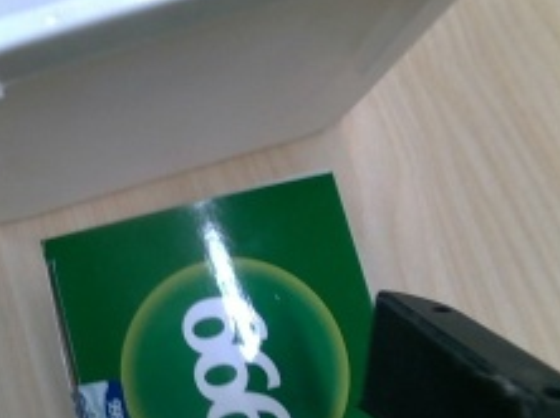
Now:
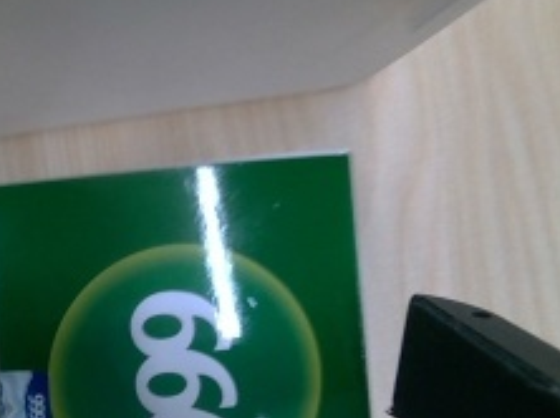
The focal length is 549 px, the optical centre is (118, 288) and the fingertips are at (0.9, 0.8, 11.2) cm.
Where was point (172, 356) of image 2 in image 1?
[221, 351]
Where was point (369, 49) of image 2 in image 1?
[331, 96]
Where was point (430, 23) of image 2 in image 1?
[373, 68]
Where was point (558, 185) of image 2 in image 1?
[521, 184]
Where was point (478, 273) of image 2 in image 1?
[470, 270]
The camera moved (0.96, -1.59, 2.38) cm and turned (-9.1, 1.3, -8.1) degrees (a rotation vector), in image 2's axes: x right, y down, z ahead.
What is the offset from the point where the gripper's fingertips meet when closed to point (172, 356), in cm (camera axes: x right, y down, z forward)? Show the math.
Match in image 1: (221, 351)
Lens distortion: small
With the camera's turn undone = (221, 351) rotated by (9.1, -1.3, 8.1) degrees = (204, 277)
Disparity in y = 277 - 356 = -79 px
Pixels from centre = 277 - 288 = -11 px
Depth = (focal length * move down - pixels from centre * move ahead) / disparity = (549 * (-1.59) - (-11) * 2.38) / (-79) = (-872.91 - (-26.18)) / (-79) = -846.73 / (-79) = 10.7 cm
Right of the camera = (x - centre x) * depth / focal length = (172 - 118) * 10.7 / 549 = 1.1 cm
Down from the camera = (y - centre y) * depth / focal length = (356 - 288) * 10.7 / 549 = 1.3 cm
Offset = (right, down, depth) - fingertips = (1.1, 1.3, 10.7) - (0.9, 0.8, 11.2) = (0.2, 0.5, -0.5) cm
If I closed now, would that point be between the fingertips? yes
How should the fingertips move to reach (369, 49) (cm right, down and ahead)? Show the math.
Match in image 1: (331, 96)
Lens distortion: small, but the parallax is too slight for a reliable depth
Estimated depth: about 13.7 cm
Right of the camera = (x - centre x) * depth / focal length = (369 - 118) * 13.7 / 549 = 6.3 cm
Down from the camera = (y - centre y) * depth / focal length = (49 - 288) * 13.7 / 549 = -6.0 cm
Offset = (right, down, depth) - fingertips = (6.3, -6.0, 13.7) - (0.9, 0.8, 11.2) = (5.4, -6.8, 2.5) cm
If I closed now, would that point be between the fingertips? no
